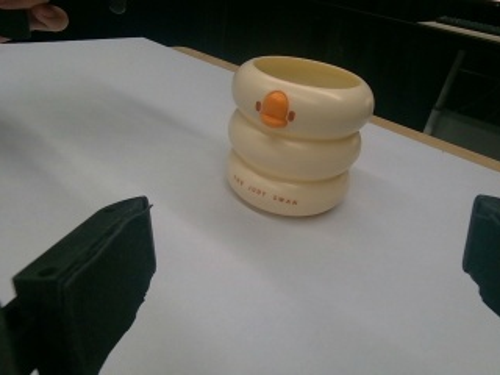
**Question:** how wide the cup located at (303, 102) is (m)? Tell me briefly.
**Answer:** The width across the cup located at (303, 102) works out to 0.096 m.

